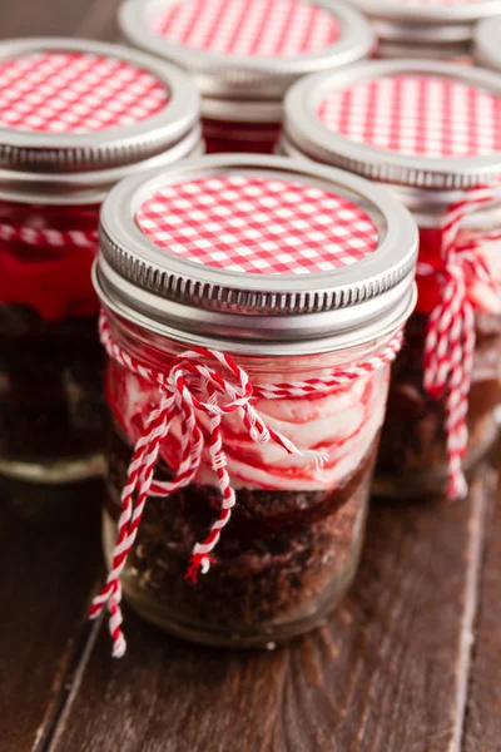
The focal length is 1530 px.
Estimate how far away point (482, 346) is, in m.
0.440
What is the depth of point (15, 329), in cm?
41.6
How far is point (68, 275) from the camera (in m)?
0.404
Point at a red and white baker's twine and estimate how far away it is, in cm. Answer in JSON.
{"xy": [188, 404], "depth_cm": 34.6}
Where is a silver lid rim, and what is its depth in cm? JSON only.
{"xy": [268, 326], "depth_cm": 34.3}
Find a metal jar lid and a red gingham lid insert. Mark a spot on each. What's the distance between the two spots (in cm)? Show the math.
Metal jar lid: pixel (257, 255), depth ≈ 36.0 cm
Red gingham lid insert: pixel (257, 224), depth ≈ 37.3 cm
Gap in the image plane ≈ 0.8 cm
Depth gap = 37.3 - 36.0 = 1.3 cm
Total distance = √(gap in the image plane² + depth gap²) = √(0.8² + 1.3²) = 1.5 cm
